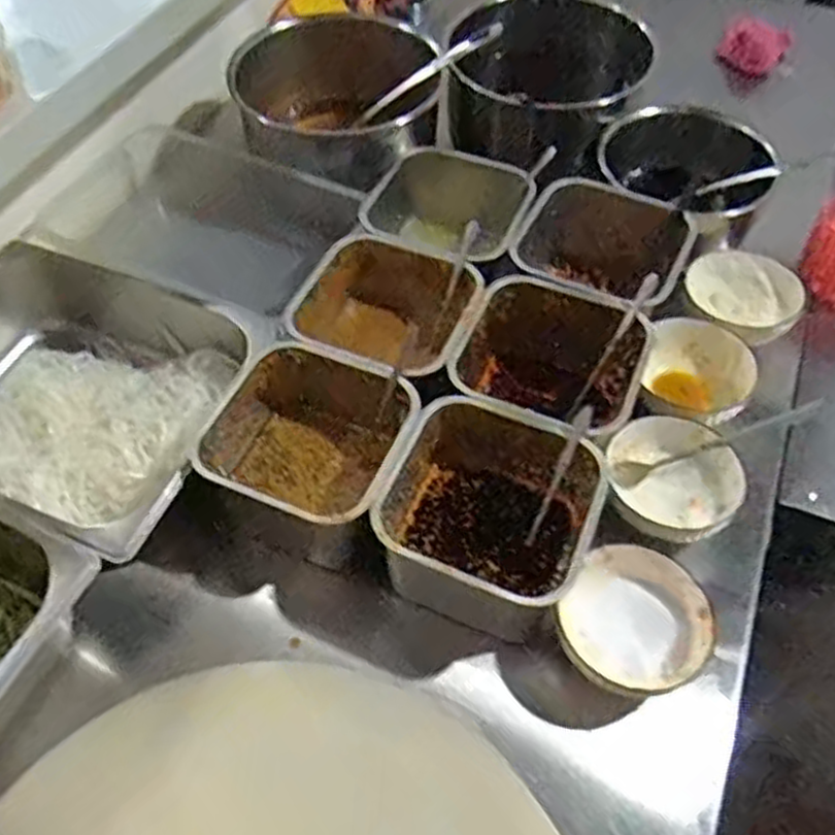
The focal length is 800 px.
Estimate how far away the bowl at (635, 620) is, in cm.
62.8
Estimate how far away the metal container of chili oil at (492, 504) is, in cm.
66.0
